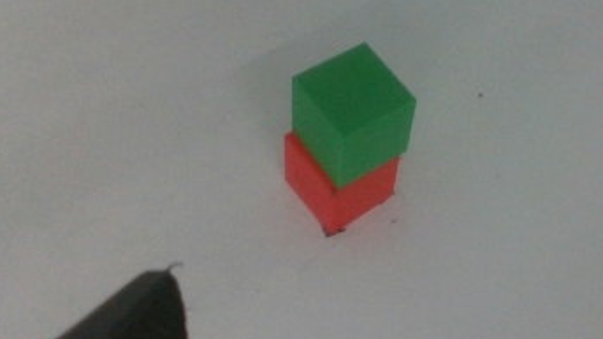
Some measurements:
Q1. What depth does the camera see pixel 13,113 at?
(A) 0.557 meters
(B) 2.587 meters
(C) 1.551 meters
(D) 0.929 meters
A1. A

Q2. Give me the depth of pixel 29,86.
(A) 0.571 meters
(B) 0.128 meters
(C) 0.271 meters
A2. A

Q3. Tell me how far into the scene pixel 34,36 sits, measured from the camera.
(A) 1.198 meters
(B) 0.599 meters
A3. B

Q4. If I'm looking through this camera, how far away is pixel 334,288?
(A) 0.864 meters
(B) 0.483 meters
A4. B

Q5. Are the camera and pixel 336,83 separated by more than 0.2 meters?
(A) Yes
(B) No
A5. A

